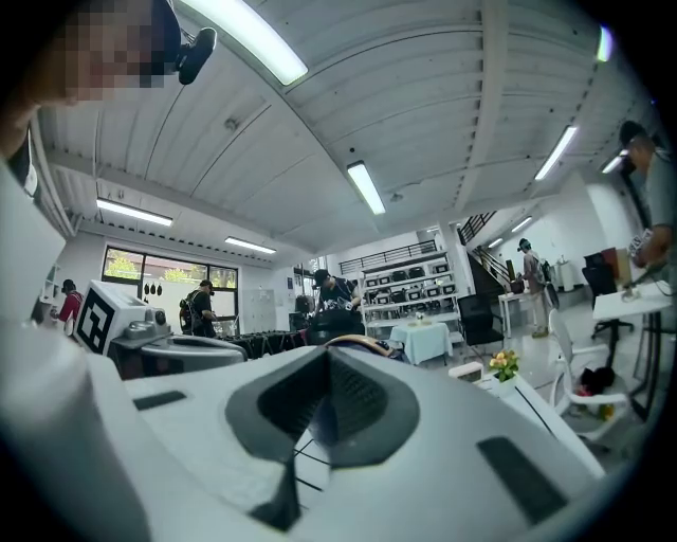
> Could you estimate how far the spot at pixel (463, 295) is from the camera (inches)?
about 101.8 inches
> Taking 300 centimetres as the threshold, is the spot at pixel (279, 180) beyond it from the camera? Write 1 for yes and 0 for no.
0
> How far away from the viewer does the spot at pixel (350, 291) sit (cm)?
about 198.3 centimetres
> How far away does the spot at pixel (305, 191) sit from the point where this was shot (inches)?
about 87.4 inches
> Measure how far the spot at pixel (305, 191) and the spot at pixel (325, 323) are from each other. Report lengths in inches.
about 74.6 inches
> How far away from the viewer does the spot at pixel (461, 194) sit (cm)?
about 238.7 centimetres
